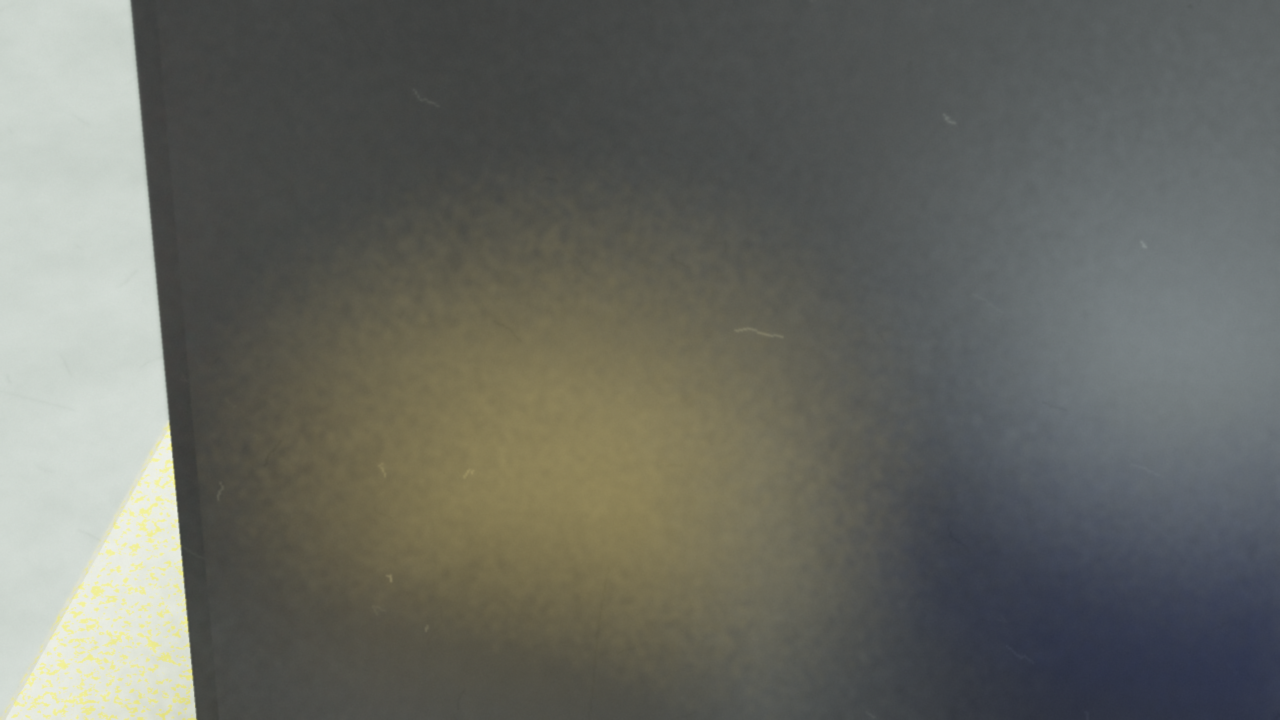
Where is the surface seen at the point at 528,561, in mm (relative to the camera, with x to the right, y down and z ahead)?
(-12, 22, 532)

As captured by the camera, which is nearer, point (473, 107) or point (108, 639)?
point (473, 107)

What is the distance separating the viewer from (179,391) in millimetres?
543

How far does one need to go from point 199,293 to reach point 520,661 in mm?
55

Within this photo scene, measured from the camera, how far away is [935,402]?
49.5 centimetres

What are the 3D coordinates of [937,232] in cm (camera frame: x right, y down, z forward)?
(2.9, -1.2, 48.2)

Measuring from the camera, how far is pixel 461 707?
550mm

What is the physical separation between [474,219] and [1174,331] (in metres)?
0.075

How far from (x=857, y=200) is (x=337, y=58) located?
0.185ft

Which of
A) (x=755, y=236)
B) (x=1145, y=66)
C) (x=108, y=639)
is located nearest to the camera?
(x=1145, y=66)

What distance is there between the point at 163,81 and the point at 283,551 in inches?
2.44

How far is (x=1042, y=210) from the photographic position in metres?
0.475

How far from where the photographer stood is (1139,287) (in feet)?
1.561

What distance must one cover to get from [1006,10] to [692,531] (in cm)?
8.2

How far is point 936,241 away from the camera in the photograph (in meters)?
0.482

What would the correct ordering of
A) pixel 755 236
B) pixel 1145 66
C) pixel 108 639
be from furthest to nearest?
pixel 108 639 > pixel 755 236 > pixel 1145 66

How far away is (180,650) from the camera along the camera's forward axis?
33.26 inches

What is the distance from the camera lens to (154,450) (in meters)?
0.888

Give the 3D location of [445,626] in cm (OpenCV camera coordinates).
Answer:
(-2.1, 2.9, 54.3)

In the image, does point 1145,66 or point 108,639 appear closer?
point 1145,66

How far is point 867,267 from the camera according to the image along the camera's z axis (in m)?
0.488

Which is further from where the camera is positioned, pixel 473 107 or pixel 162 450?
pixel 162 450

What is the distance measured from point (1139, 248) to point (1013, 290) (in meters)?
0.015
